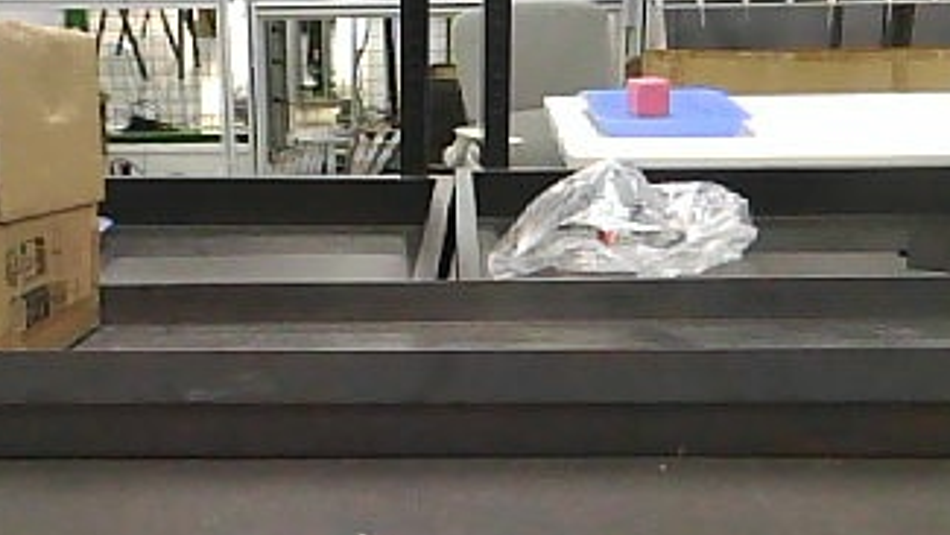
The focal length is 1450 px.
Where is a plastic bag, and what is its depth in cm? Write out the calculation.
Pixel: (606, 217)
Opposite edges: (518, 219), (749, 219)
Apparent size = 749 - 518 = 231 px
True size ≈ 25.7 cm
Distance from the camera = focal length * true size / apparent size = 1450 * 25.7 / 231 = 161.3 cm
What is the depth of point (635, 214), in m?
1.63
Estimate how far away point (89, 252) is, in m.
1.13
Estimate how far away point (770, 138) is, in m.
2.09
